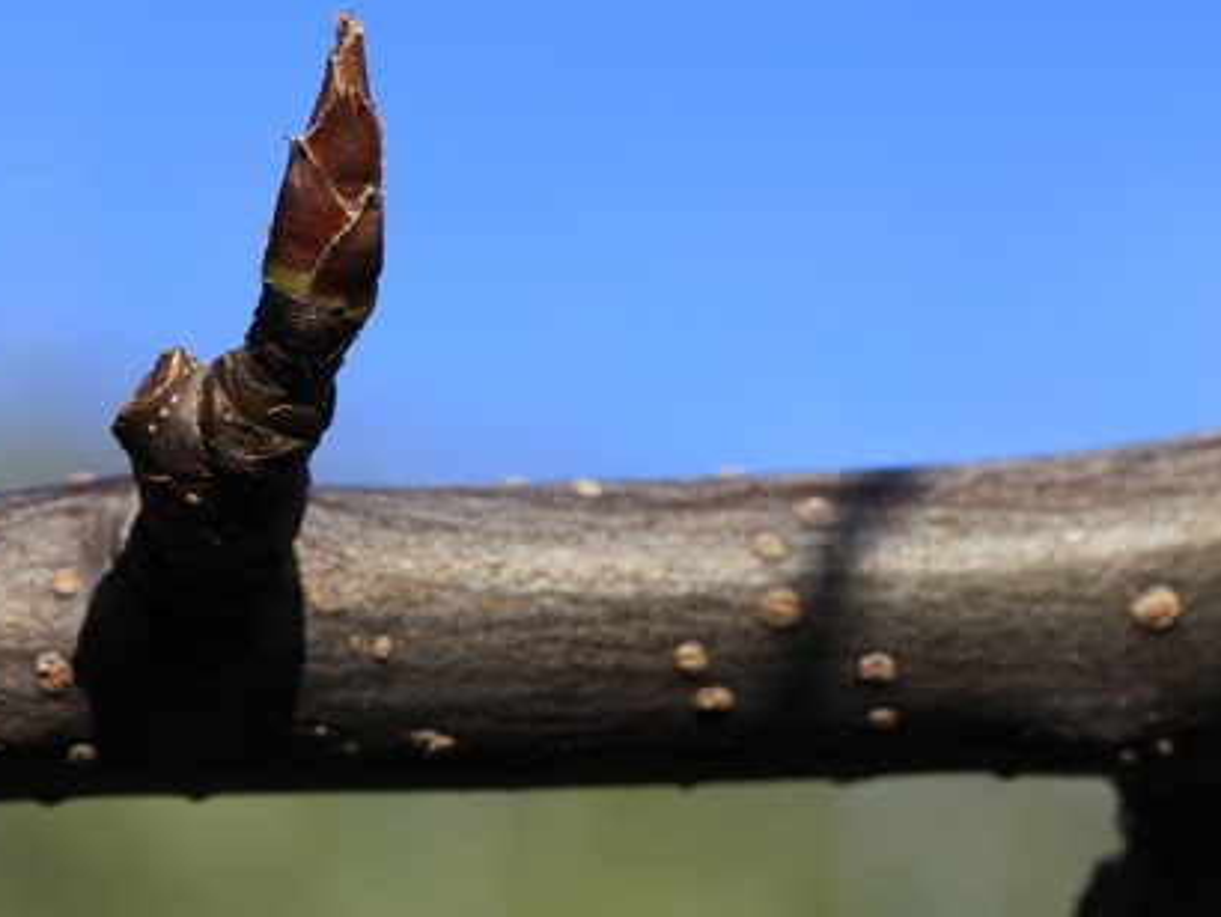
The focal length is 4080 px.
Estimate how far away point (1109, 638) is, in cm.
18.7
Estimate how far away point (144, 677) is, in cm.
17.8
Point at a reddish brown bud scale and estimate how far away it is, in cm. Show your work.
Position in the image: (332, 192)
Edge pixels: (323, 305), (349, 16)
Span in the image = √((349 - 323)² + (305 - 16)²) = 290 px
Actual span ≈ 1.1 cm
Distance = focal length · actual span / span in the image = 4080 · 1.1 / 290 = 15.5 cm
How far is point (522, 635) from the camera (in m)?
0.184
